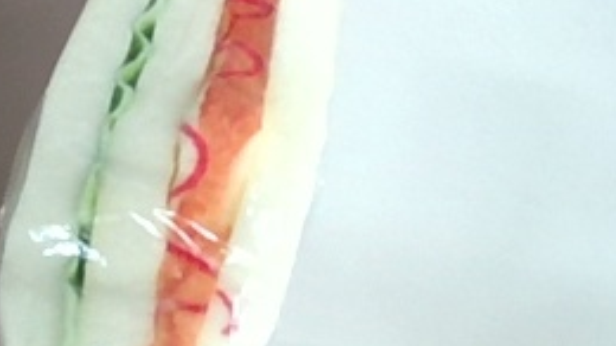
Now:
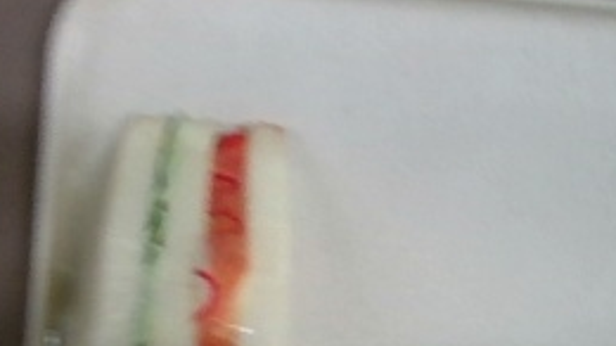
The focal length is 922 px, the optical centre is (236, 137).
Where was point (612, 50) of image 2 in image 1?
out of view
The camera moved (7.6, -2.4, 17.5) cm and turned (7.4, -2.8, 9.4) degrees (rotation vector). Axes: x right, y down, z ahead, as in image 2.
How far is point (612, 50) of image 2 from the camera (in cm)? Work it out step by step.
In image 1: out of view, so can't triangulate
Estimated depth ≈ 29.7 cm
